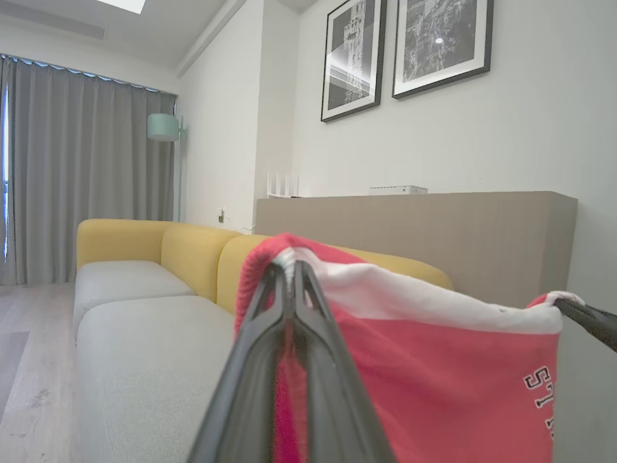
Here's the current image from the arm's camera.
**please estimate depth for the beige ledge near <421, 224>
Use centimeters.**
108.2 cm

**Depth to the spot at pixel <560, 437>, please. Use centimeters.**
92.7 cm

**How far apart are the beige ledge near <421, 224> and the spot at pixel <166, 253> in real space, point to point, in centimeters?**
198.9 cm

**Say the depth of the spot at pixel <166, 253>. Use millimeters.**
2389 mm

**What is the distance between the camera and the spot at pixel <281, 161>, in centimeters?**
208.5 cm

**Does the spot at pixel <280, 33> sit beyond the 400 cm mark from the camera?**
nope

